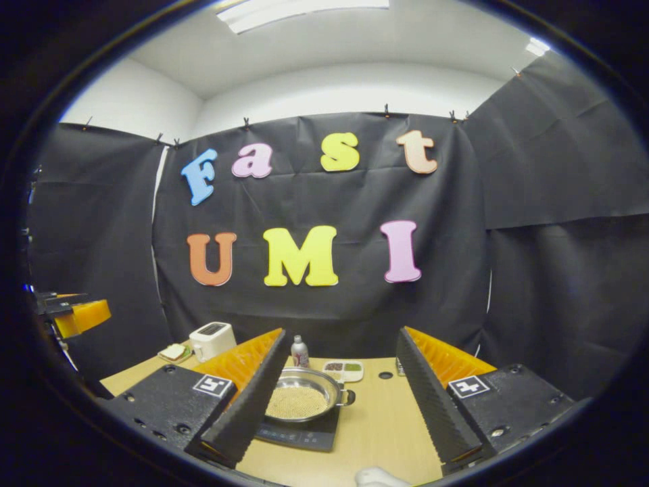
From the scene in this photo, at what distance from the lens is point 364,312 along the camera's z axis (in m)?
0.954

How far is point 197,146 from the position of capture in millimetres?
1290

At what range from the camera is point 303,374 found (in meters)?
0.574

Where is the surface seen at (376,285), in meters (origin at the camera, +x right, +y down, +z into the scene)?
(0.233, 0.214, 0.963)

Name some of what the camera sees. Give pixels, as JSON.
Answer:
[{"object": "induction cooktop", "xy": [299, 435]}]

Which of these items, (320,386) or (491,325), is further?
(491,325)

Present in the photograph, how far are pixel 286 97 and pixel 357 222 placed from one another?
1355 millimetres

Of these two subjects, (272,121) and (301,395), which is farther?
(272,121)

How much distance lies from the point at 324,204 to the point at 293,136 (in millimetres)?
540

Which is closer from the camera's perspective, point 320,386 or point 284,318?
point 320,386

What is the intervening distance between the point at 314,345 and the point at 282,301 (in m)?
0.293

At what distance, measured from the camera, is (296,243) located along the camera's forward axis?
1057 mm

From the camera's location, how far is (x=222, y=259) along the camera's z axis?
109.1cm

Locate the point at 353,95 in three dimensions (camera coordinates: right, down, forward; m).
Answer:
(0.178, -1.226, 1.239)

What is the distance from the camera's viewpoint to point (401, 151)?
1.034 m

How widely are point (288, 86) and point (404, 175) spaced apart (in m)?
1.443

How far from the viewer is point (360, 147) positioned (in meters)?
1.083

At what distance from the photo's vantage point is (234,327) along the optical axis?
1.030 meters
